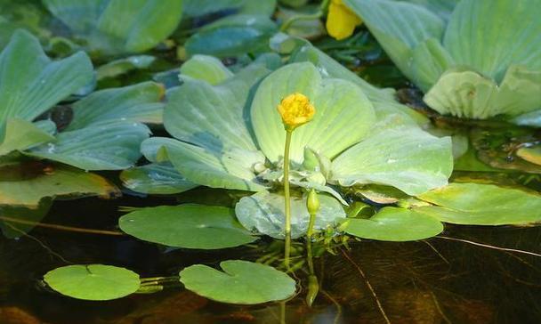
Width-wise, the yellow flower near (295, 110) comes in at 2 cm.
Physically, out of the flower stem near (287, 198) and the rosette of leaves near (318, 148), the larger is the rosette of leaves.
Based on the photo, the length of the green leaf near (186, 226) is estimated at 8 cm.
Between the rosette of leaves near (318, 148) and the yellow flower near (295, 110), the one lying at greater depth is the rosette of leaves.
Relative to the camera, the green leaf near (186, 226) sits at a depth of 79 cm.
